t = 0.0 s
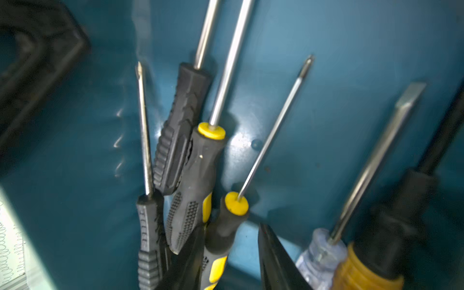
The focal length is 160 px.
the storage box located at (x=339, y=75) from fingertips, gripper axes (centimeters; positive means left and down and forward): (-4, -8, 1)
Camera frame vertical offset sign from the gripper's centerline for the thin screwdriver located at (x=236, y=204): up
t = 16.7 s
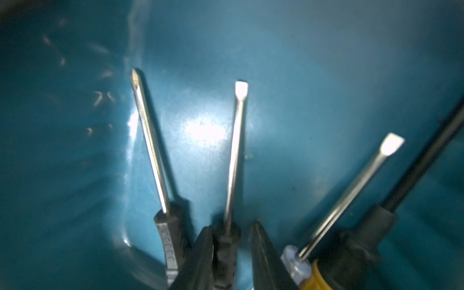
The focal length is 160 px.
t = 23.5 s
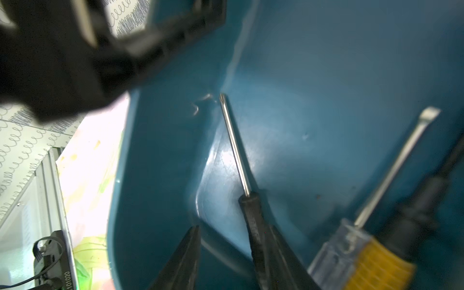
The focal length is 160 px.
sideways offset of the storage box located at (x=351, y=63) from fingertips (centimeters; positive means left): -7
